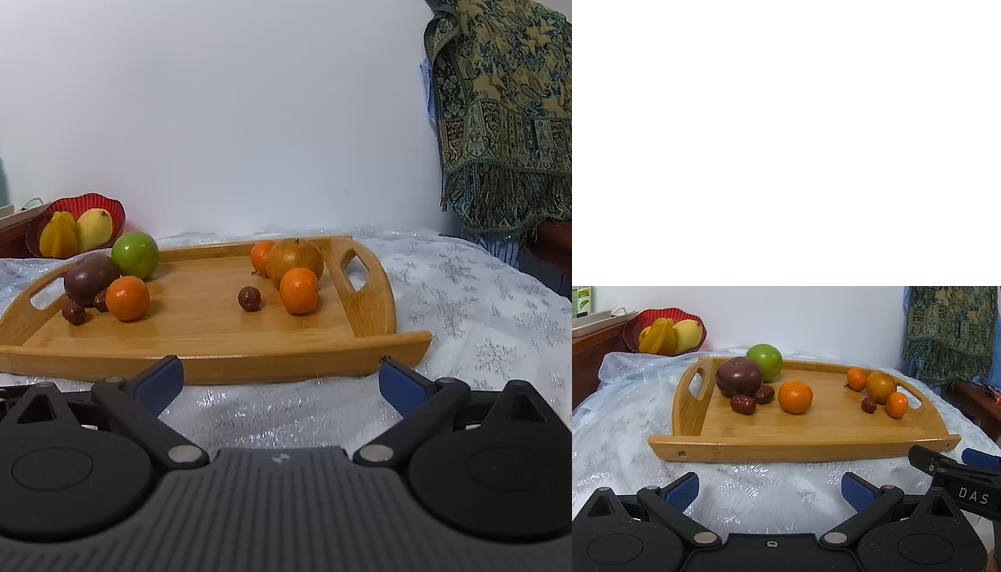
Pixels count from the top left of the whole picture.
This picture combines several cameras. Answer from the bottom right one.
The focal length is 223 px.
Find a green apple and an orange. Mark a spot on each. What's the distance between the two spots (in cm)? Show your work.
Green apple: at (764, 357), depth ~ 32.2 cm
Orange: at (795, 397), depth ~ 25.8 cm
Difference in the image plane ~ 7.6 cm
Depth difference = 32.2 - 25.8 = 6.4 cm
Total distance = sqrt(difference in the image plane**2 + depth difference**2) = sqrt(7.6**2 + 6.4**2) = 9.9 cm
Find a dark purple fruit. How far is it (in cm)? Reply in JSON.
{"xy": [738, 376], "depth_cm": 27.5}
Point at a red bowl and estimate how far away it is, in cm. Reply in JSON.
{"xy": [633, 330], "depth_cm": 45.0}
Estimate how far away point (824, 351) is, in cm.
71.8
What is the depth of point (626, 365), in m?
0.350
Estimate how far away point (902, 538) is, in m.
0.053
